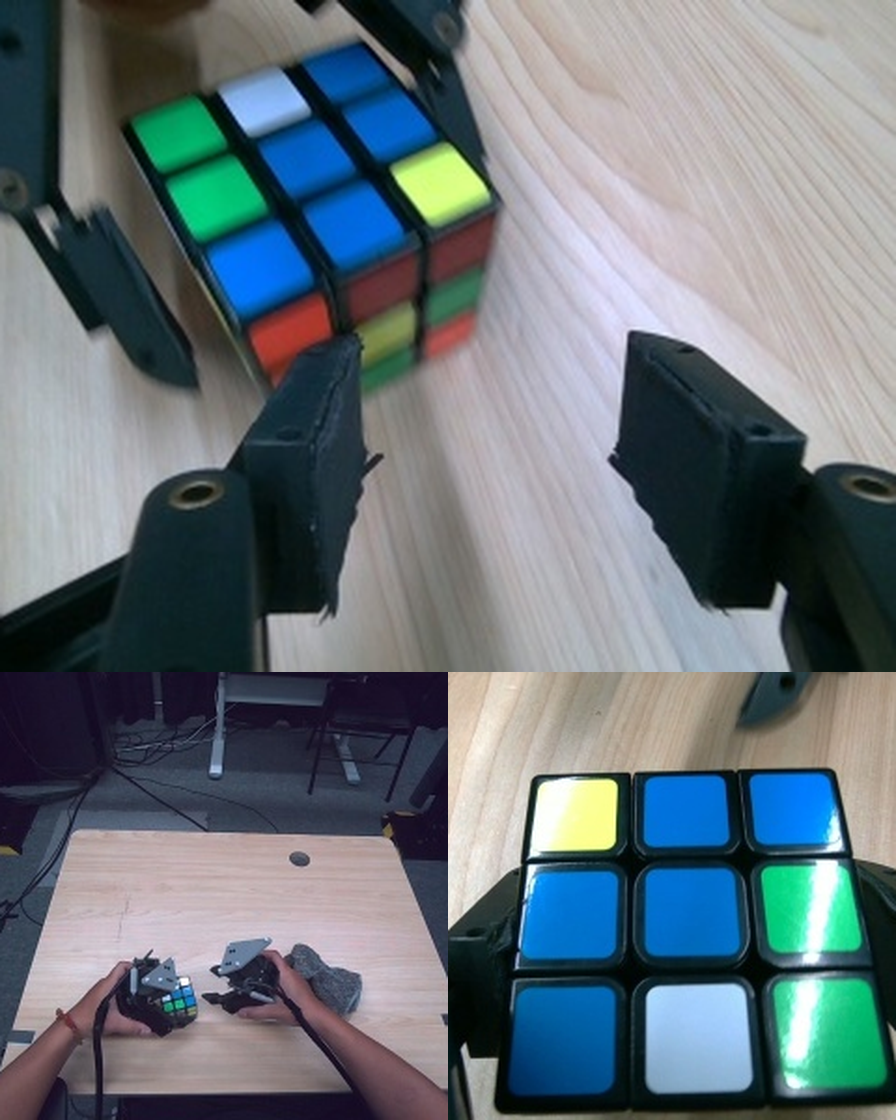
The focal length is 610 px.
range to the cube at pixel (317,211) (inches) ... 3.6
farther one between the spot at (866,634) and the spot at (457,91) ... spot at (457,91)
the spot at (889,368) camera distance (inches) ... 6.7
the spot at (894,488) camera range (inches) ... 2.5
the spot at (765,451) camera depth (inches) ... 2.7
the spot at (659,110) distance from lens (inches) ... 8.3
the spot at (261,230) depth value (inches) ... 3.5
distance the spot at (866,634) to the cube at pixel (317,211) (inches) ... 3.2
